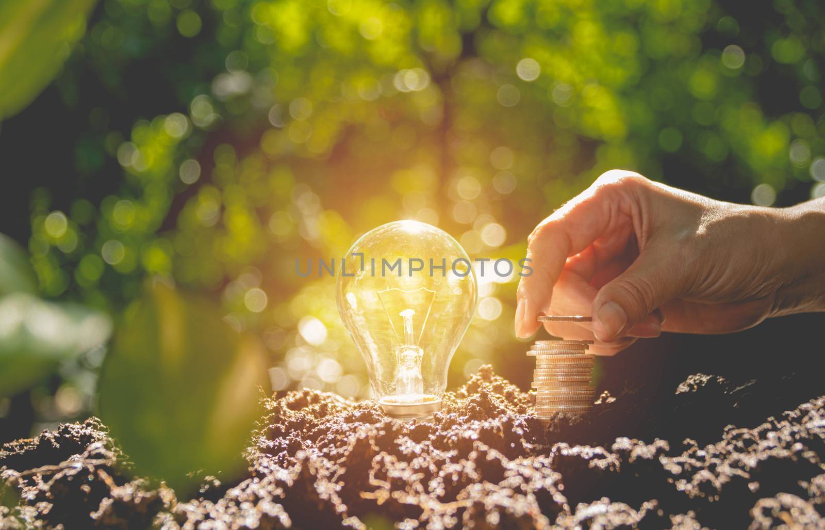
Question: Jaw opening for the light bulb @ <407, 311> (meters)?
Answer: ~0.055 m.

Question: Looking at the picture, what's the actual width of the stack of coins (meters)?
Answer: ~0.022 m.

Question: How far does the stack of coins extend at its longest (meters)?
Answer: ~0.035 m.

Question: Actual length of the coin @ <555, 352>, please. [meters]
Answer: ~0.025 m.

